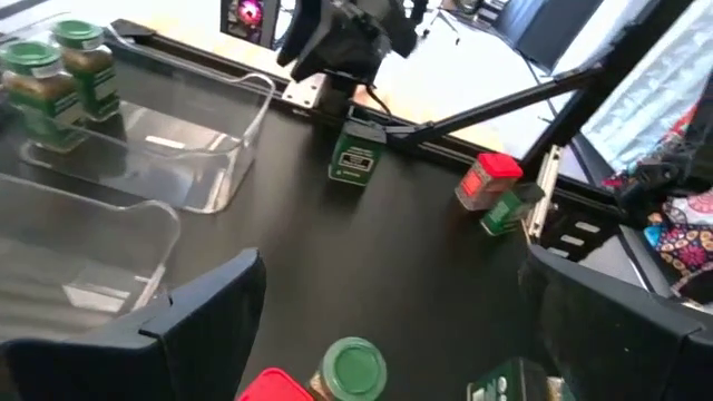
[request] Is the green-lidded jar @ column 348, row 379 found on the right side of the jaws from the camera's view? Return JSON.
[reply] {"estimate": false}
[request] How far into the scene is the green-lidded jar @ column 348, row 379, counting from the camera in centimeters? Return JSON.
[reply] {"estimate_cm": 23.1}
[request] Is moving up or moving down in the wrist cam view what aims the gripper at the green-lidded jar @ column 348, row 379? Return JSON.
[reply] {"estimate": "down"}
